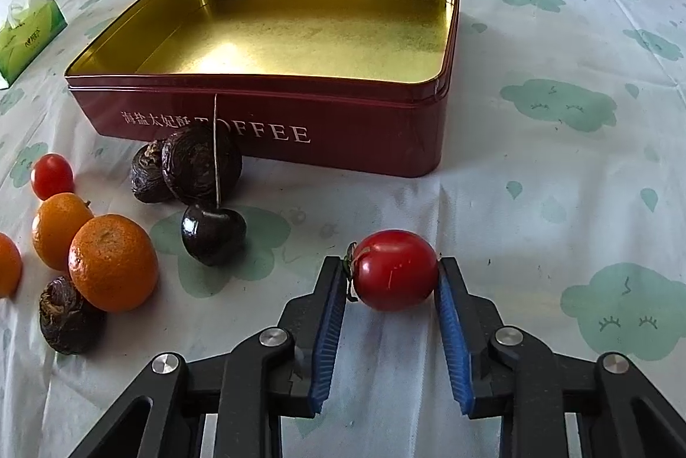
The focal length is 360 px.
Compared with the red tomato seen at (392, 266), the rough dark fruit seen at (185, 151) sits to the left in the photo.
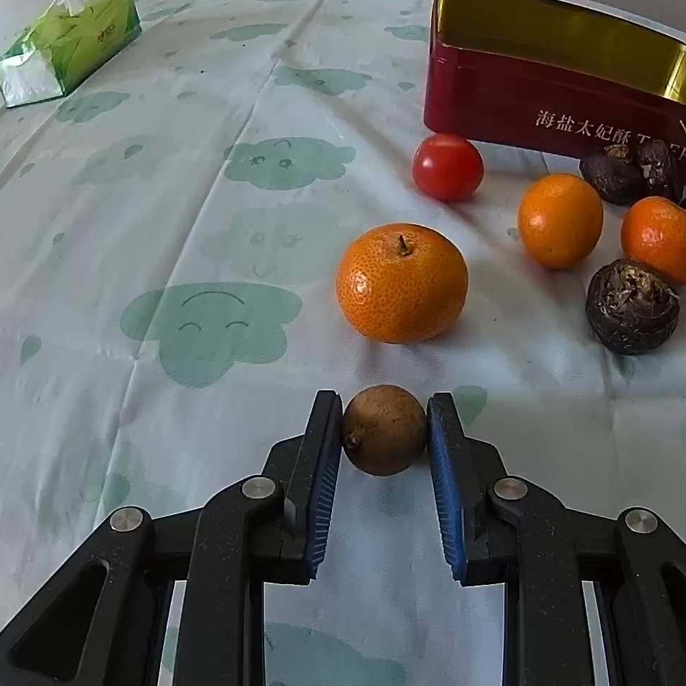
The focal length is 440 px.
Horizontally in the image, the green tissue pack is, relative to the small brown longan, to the left.
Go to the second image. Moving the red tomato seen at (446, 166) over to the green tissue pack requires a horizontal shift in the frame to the left.
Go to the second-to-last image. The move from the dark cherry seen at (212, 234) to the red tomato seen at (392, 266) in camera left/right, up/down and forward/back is 6.8 centimetres to the right, 0.5 centimetres down and 1.8 centimetres back.
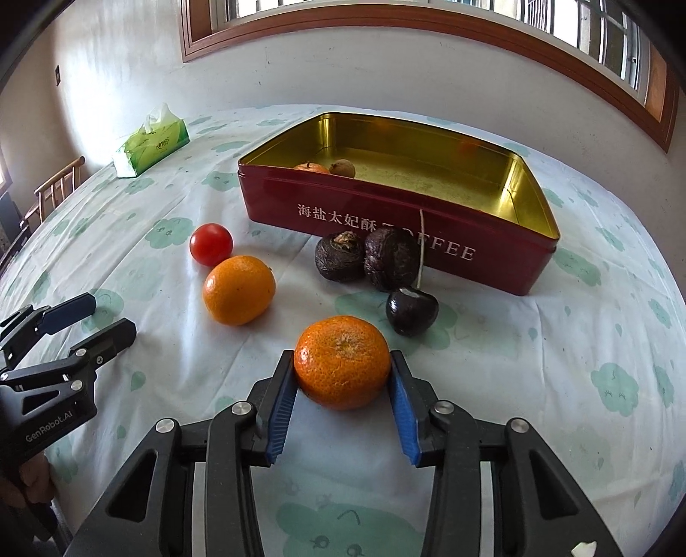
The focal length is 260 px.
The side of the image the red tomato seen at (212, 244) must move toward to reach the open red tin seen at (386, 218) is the right.
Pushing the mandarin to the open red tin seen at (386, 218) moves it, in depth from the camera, farther
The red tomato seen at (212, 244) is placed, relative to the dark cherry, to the left in this shot.
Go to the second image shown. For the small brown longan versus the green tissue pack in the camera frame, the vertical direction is down.
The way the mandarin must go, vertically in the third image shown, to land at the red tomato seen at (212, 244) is up.
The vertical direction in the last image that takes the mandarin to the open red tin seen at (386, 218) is up.
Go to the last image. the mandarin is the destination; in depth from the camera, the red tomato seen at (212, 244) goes closer
